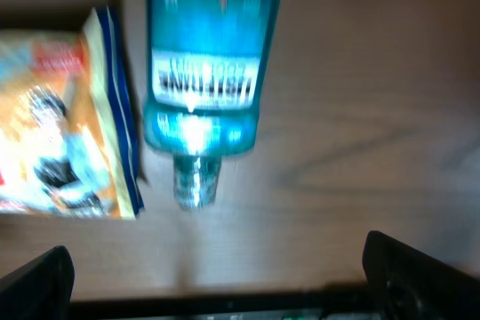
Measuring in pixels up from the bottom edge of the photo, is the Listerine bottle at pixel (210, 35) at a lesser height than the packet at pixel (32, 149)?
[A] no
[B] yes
A
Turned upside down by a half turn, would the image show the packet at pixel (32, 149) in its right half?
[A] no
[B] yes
B
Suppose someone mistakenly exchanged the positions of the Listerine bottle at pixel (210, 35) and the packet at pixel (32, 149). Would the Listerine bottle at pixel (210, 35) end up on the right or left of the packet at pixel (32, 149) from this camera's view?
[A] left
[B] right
A
